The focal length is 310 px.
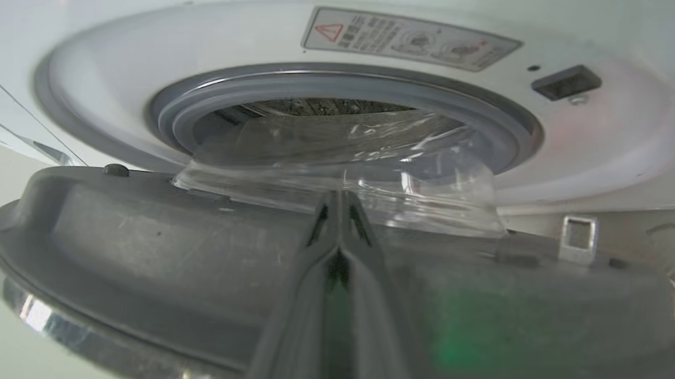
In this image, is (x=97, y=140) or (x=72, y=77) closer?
(x=72, y=77)

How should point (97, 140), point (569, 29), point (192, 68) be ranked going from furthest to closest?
1. point (97, 140)
2. point (192, 68)
3. point (569, 29)

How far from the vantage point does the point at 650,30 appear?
0.334 ft

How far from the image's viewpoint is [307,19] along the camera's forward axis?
0.126 metres

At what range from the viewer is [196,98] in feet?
0.652

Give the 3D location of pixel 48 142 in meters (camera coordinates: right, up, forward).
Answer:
(-0.283, 0.045, 0.290)

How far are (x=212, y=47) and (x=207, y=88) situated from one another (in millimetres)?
43

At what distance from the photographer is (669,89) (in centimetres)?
13.7

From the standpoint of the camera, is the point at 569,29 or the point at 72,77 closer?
the point at 569,29

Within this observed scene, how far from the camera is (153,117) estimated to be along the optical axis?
0.768ft

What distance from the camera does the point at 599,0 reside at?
0.298ft

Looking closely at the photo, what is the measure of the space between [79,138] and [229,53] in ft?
0.726

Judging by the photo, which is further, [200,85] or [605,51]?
[200,85]

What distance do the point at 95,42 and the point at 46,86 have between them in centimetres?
7.7

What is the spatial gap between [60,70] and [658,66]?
293mm

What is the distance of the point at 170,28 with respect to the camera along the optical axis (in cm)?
13.8

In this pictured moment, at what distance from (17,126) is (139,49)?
201mm

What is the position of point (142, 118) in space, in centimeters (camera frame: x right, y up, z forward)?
(-15.3, 5.6, 23.7)

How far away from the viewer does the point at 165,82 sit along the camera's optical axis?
184mm

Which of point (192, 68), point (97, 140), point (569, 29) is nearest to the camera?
point (569, 29)

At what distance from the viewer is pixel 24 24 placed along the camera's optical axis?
12.1 centimetres

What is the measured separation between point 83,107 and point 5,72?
58 millimetres

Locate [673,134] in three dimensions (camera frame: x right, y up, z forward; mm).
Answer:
(206, 33, 182)
